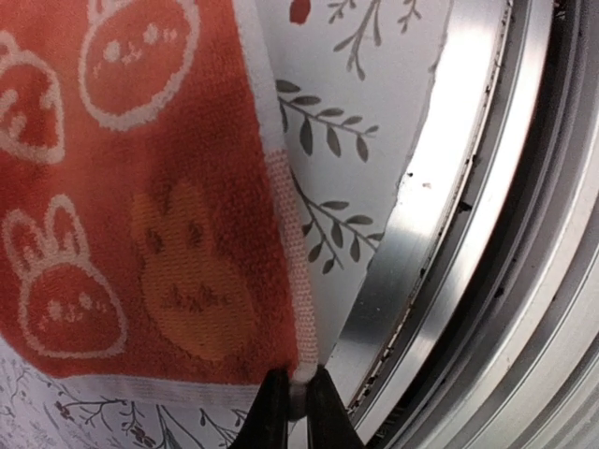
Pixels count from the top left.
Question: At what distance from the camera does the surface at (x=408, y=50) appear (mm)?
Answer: About 67 mm

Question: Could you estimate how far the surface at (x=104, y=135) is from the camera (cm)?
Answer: About 8.8 cm

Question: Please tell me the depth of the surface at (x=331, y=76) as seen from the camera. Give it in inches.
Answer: About 2.8 in

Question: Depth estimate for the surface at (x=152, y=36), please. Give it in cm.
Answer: About 7.7 cm

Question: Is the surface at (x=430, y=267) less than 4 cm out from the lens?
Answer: No

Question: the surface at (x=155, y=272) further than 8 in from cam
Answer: No

